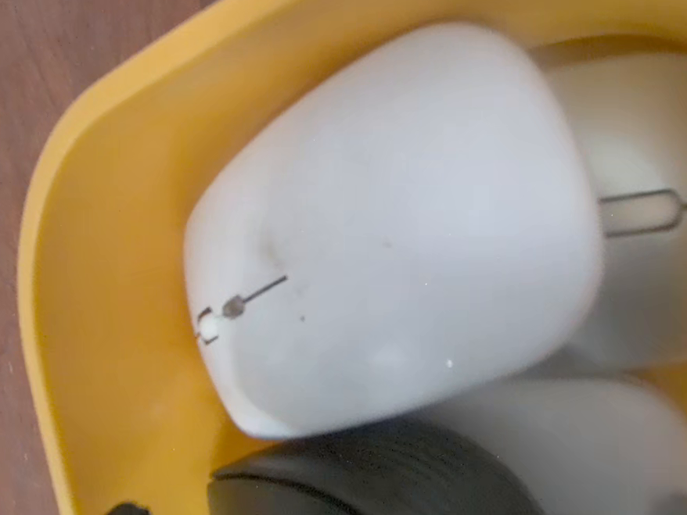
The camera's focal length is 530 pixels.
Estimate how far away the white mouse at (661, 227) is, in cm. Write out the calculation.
Real size ≈ 5.5 cm
Endpoints: (661, 362), (663, 52)
Size in the image = √((663 - 661)² + (362 - 52)²) = 310 px
Depth = focal length × real size / size in the image = 530 × 5.5 / 310 = 9.4 cm
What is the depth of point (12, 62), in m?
0.232
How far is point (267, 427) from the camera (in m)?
0.112
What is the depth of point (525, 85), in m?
0.083
